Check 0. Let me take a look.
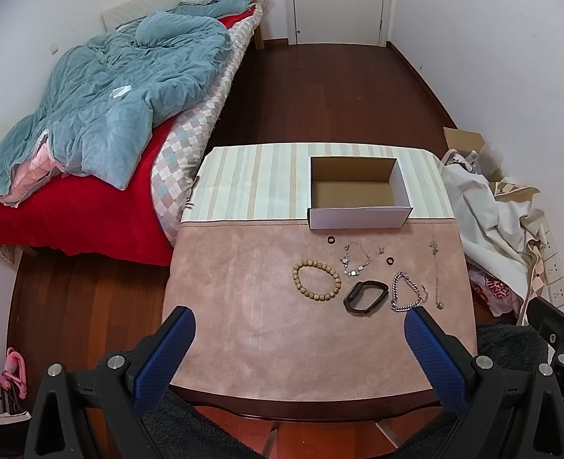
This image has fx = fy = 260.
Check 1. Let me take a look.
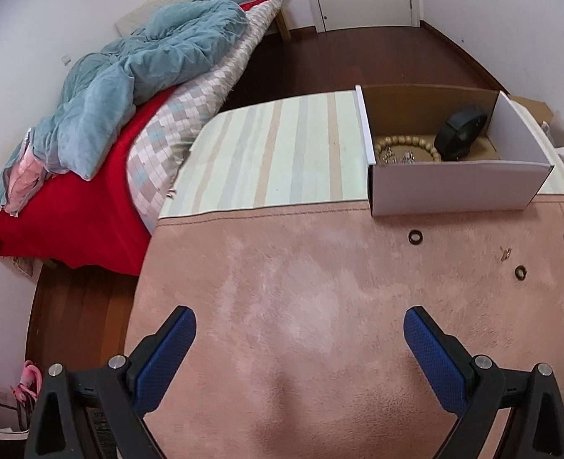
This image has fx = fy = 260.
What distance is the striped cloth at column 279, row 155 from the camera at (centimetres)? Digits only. 30.7
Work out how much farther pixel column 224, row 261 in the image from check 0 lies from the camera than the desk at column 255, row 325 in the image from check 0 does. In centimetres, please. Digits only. 6.2
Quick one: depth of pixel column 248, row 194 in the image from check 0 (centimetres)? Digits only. 53.0
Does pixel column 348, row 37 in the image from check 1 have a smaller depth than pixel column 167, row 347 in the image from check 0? No
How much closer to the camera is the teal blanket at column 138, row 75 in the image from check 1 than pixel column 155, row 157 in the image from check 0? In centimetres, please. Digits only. 18.6
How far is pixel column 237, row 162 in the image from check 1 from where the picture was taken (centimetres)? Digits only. 32.2
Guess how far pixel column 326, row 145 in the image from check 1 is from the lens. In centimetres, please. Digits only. 29.5
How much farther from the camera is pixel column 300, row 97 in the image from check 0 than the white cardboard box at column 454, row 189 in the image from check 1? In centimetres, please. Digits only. 126.9
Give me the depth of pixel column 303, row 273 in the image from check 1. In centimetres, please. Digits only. 22.1
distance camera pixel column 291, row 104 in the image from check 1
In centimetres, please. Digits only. 36.3
